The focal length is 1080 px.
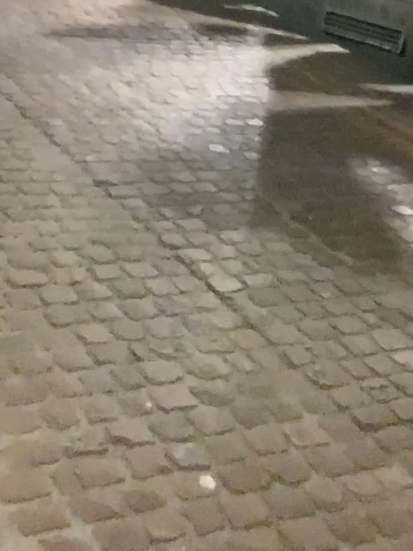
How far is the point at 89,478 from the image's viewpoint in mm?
2231

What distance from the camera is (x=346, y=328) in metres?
3.06

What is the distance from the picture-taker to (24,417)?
2393 millimetres

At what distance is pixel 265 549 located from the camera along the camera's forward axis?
2.11 m

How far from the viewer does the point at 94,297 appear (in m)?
2.98

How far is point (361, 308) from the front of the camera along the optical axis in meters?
3.21

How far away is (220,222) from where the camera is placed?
3.65m

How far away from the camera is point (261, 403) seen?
2609mm
